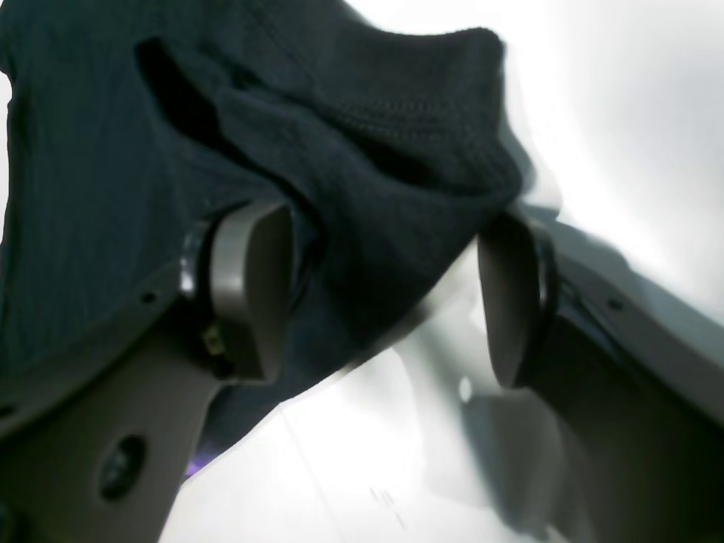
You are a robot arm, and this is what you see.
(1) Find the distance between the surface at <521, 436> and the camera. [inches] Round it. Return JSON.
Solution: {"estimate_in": 5}
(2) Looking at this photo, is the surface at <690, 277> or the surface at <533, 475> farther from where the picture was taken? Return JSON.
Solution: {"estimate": "surface at <533, 475>"}
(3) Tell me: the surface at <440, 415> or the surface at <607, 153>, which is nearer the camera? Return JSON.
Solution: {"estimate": "surface at <607, 153>"}
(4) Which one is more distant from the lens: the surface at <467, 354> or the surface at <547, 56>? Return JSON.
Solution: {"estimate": "surface at <467, 354>"}
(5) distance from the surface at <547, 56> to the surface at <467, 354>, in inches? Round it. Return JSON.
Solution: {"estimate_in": 3}
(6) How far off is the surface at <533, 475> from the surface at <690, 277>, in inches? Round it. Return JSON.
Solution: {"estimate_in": 3}
